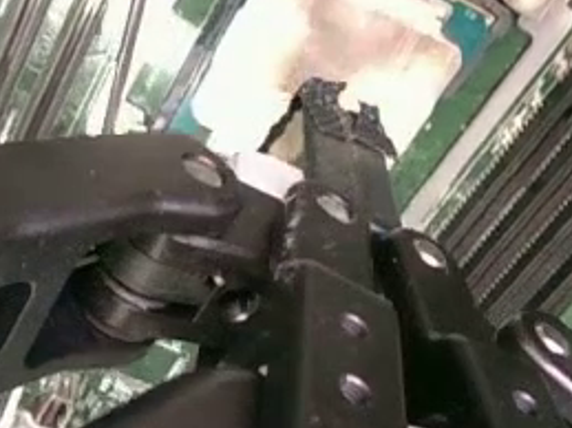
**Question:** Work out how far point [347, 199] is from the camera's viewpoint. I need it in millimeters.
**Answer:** 129

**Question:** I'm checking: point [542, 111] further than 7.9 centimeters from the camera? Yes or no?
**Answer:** Yes.

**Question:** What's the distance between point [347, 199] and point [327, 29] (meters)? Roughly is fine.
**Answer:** 0.05

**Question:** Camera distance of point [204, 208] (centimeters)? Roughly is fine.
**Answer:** 11

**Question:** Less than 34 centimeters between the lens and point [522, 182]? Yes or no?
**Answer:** Yes.

